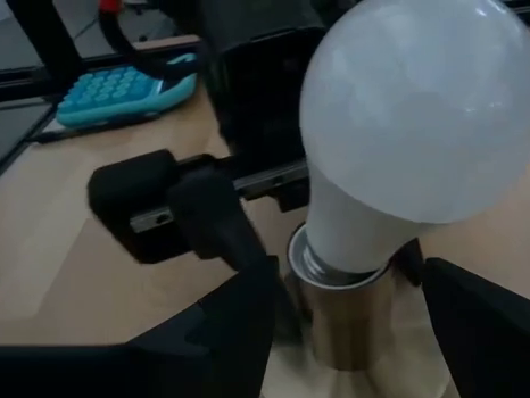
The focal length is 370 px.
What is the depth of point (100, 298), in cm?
23.1
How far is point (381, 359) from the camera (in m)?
0.182
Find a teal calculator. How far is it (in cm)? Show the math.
Position in the image: (115, 94)
Endpoints: (58, 105), (195, 82)
Span in the image = √((195 − 58)² + (105 − 82)²) = 139 px
True span ≈ 14.8 cm
Distance from the camera = focal length × true span / span in the image = 370 × 14.8 / 139 = 39.4 cm
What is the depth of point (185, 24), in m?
0.197
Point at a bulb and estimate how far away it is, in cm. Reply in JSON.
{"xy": [421, 115], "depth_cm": 7.5}
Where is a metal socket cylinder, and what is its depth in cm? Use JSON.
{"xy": [346, 297], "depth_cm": 14.1}
